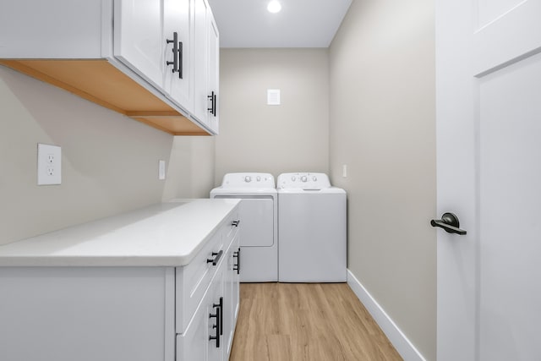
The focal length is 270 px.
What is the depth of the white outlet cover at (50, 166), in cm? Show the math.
Edge pixels: (48, 144), (48, 185)
True size ≈ 12.8 cm
Size in pixels = 185 − 144 = 41 px
Distance = focal length × true size / size in pixels = 270 × 12.8 / 41 = 84.3 cm
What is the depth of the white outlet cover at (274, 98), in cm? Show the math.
Edge pixels: (273, 89), (273, 105)
True size ≈ 18.7 cm
Size in pixels = 105 − 89 = 16 px
Distance = focal length × true size / size in pixels = 270 × 18.7 / 16 = 315.6 cm
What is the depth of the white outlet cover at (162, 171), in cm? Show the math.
Edge pixels: (162, 160), (162, 180)
True size ≈ 12.7 cm
Size in pixels = 180 − 160 = 20 px
Distance = focal length × true size / size in pixels = 270 × 12.7 / 20 = 171.4 cm
